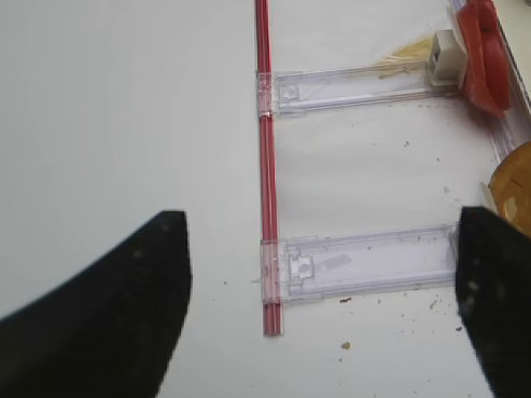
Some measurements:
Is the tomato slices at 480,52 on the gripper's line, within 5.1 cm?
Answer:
No
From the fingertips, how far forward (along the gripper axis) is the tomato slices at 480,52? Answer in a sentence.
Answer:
The along-axis distance from the fingertips to the tomato slices at 480,52 works out to 23.8 cm.
